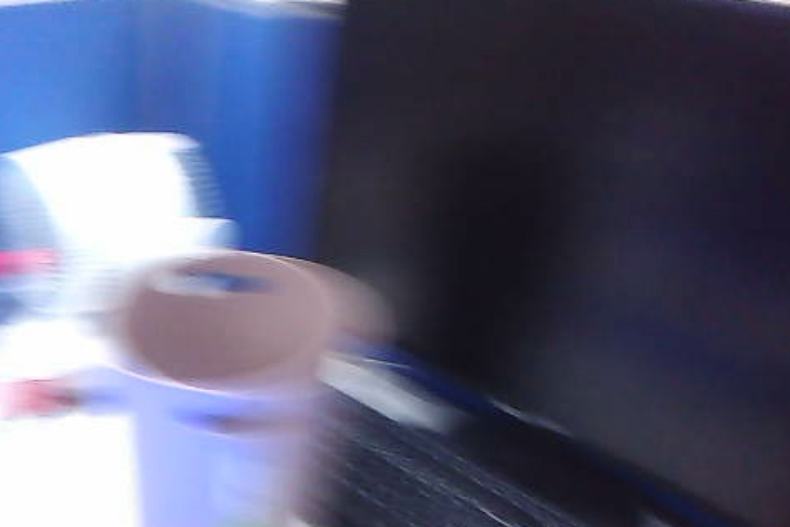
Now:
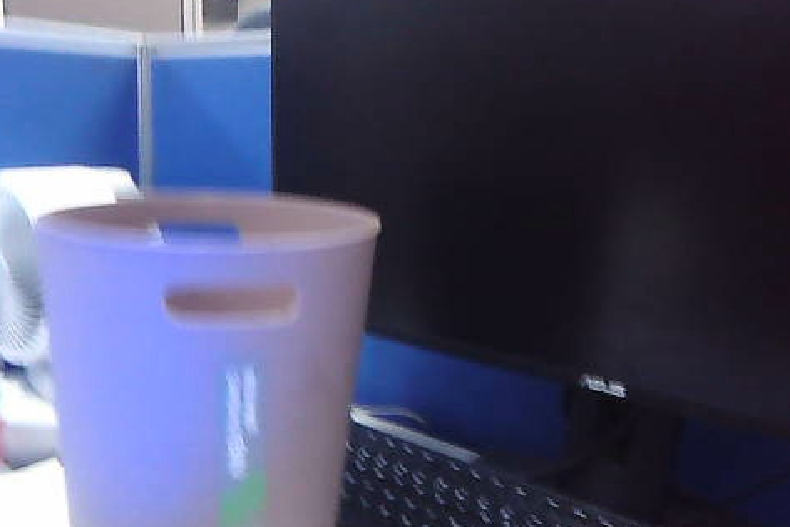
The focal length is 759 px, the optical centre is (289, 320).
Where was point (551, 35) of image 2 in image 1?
[527, 139]
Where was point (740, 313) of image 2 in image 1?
[644, 388]
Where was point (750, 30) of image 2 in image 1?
[683, 186]
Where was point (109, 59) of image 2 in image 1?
out of view
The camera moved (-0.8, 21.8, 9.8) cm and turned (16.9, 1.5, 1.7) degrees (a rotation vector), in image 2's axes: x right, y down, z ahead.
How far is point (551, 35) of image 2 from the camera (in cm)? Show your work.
In image 1: (527, 139)
Lens distortion: small
Without the rotation = (527, 139) rotated by (-16.9, -1.5, -1.7) degrees = (497, 360)
Disparity in y = 360 - 35 = 325 px
Pixels from centre = 360 - 320 = 40 px
Depth = (focal length * move down - pixels from centre * move ahead) / disparity = (759 * 21.8 - 40 * 9.8) / 325 = (16546.2 - 392) / 325 = 16154.2 / 325 = 49.7 cm
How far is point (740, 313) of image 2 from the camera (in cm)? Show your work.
In image 1: (644, 388)
Lens distortion: small
Without the rotation = (644, 388) rotated by (-16.9, -1.5, -1.7) degrees = (650, 613)
Disparity in y = 613 - 313 = 300 px
Pixels from centre = 613 - 320 = 293 px
Depth = (focal length * move down - pixels from centre * move ahead) / disparity = (759 * 21.8 - 293 * 9.8) / 300 = (16546.2 - 2871.4) / 300 = 13674.8 / 300 = 45.6 cm
